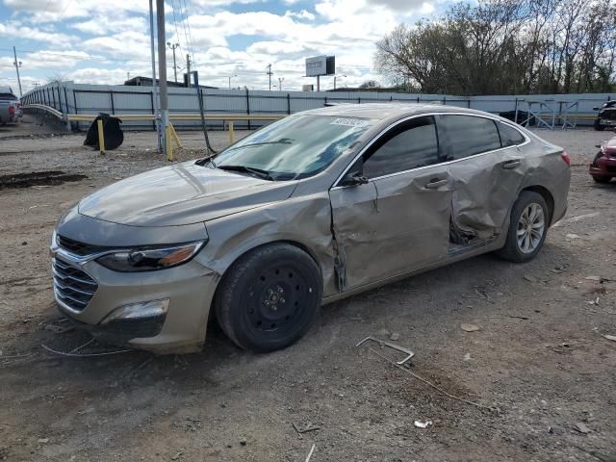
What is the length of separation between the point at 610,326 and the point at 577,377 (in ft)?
3.08

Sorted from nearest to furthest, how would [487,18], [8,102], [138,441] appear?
[138,441], [8,102], [487,18]

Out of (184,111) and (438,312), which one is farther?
(184,111)

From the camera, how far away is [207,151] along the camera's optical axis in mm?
15344

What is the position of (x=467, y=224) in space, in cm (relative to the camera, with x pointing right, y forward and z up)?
(139, 446, 5)

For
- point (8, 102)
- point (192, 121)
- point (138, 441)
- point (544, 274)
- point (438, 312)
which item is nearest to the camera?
point (138, 441)

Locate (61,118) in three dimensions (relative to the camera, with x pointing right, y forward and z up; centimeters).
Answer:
(-1257, 2597, 571)

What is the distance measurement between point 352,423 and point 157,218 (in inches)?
64.5

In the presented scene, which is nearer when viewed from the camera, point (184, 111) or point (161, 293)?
point (161, 293)

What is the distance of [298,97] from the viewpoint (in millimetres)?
35469

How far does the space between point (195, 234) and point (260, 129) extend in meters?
2.17

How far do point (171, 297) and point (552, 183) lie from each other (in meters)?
4.14

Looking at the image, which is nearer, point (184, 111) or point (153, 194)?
point (153, 194)

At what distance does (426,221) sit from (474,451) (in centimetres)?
195

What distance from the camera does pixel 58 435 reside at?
105 inches

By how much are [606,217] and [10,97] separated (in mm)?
28095

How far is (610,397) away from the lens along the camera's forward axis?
300 cm

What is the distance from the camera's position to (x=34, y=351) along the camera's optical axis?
3480mm

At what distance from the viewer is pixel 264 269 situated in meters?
3.21

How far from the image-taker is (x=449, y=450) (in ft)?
8.43

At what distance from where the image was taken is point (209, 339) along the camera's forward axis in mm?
3641

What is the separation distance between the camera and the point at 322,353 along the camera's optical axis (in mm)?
3482

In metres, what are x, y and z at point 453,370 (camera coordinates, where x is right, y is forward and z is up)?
(0.95, 3.31, -0.90)
